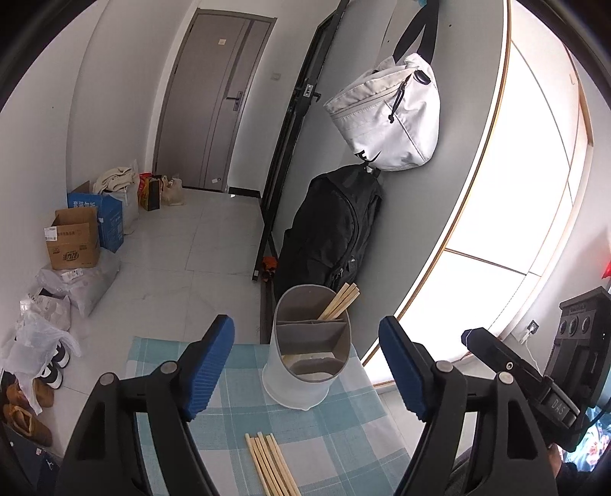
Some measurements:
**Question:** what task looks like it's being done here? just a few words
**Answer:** putting chopsticks into a holder

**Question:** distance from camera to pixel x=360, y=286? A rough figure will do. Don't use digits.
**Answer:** sixty-one centimetres

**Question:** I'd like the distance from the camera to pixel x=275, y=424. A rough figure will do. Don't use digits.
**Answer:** twenty-nine centimetres

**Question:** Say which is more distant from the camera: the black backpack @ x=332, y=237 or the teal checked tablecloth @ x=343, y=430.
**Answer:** the black backpack

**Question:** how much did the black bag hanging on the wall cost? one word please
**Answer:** unknown

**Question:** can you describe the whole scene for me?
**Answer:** a gripper with blue pads is held over a table with a teal and white checked cloth, where some chopsticks lie near a grey and white holder with more sticks in it. behind it, a white bag and a black bag hang on the wall. a tiled hallway with boxes, plastic bags and shoes along the left leads back to a closed grey door.

